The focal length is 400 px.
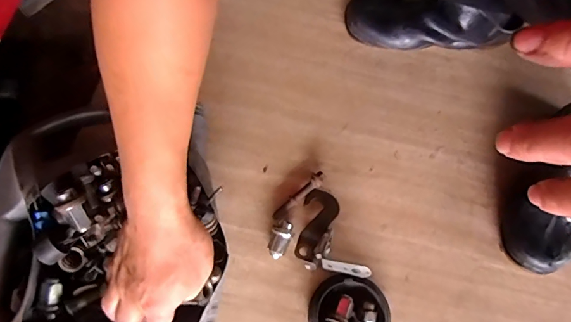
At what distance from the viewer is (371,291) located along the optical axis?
471 mm

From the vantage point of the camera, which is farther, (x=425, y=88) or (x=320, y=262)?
(x=425, y=88)

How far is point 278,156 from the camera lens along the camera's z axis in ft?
1.76

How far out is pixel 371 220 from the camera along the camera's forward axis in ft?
1.70

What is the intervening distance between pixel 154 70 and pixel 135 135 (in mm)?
50

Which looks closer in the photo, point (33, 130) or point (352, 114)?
point (33, 130)

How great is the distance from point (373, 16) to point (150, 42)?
1.268 ft

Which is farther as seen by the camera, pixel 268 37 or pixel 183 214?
pixel 268 37

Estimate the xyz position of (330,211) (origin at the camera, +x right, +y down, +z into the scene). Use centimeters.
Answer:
(5.6, 6.3, 50.2)

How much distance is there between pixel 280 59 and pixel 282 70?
19 millimetres

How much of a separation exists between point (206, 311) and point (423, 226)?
0.955ft

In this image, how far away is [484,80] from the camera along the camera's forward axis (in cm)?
58.6

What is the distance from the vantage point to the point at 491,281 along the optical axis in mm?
503

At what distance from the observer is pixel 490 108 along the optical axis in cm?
57.6

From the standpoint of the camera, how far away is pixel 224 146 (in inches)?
20.75

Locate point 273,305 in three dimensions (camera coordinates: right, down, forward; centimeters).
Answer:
(-1.5, 17.3, 48.3)

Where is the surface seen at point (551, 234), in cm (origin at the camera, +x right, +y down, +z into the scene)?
(31.7, 8.7, 48.1)

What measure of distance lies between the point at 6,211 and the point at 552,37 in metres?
0.50

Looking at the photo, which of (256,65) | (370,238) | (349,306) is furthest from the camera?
(256,65)

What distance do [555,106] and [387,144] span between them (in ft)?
0.86

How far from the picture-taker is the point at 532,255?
475mm

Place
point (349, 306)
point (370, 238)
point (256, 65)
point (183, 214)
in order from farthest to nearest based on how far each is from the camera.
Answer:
point (256, 65) → point (370, 238) → point (349, 306) → point (183, 214)

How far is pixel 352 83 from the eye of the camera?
1.886 ft
